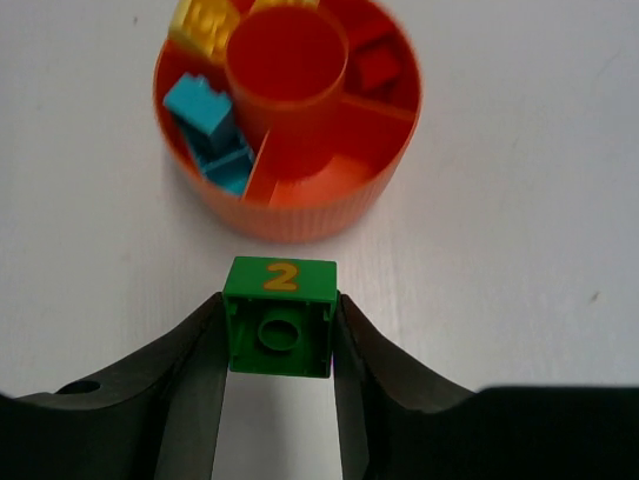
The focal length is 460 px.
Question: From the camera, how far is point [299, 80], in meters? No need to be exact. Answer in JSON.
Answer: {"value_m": 0.28}

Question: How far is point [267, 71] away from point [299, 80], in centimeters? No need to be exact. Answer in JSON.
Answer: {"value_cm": 2}

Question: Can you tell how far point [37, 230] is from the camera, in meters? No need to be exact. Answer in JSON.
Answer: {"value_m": 0.32}

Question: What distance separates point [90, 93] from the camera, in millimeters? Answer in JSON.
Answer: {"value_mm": 354}

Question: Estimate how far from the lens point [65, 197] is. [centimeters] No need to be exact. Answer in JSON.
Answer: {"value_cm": 33}

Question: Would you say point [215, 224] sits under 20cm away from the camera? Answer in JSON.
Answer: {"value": false}

